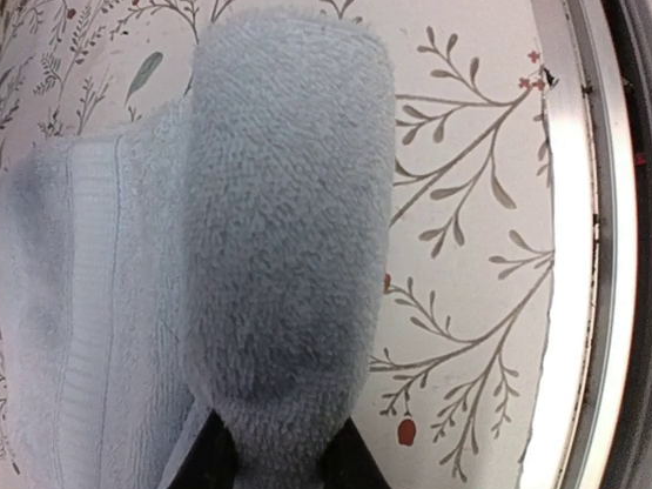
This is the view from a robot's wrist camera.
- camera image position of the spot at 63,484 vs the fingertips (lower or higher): Lower
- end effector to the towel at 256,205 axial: 0.8 cm
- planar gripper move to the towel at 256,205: Left 0.5 cm / up 5.6 cm
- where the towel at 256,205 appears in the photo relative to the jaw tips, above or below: Above
